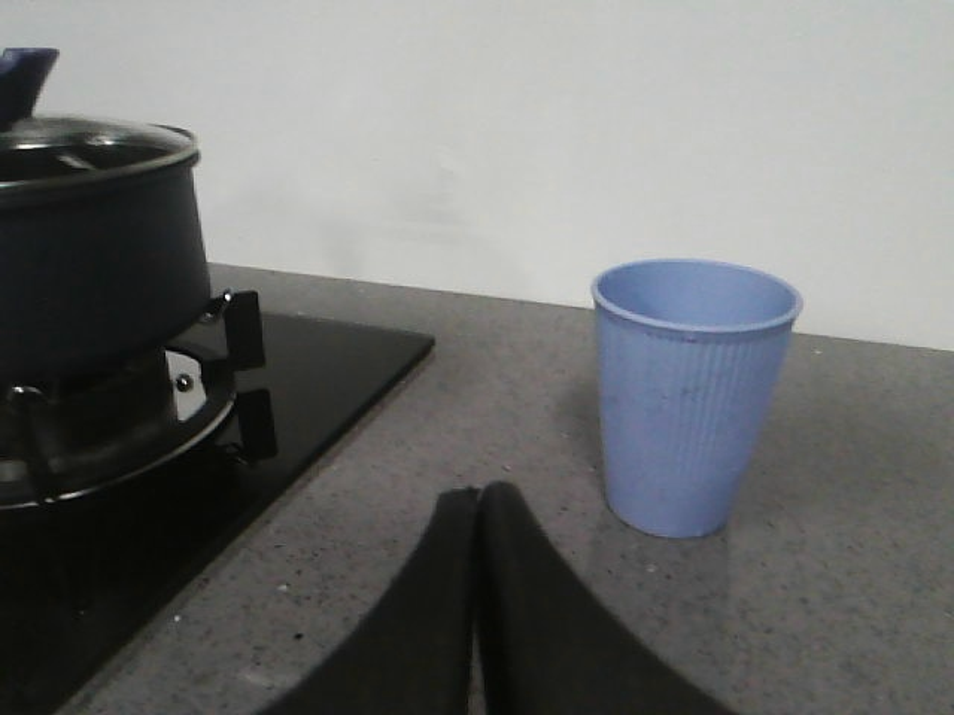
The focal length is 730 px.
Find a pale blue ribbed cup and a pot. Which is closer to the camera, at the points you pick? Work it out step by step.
Pale blue ribbed cup: pixel (693, 334), depth ≈ 26.2 cm
Pot: pixel (105, 271), depth ≈ 32.1 cm
Depths: 26.2 < 32.1
Answer: pale blue ribbed cup
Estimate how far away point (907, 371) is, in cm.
46.5
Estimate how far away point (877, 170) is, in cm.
47.2
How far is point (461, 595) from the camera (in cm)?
7.6
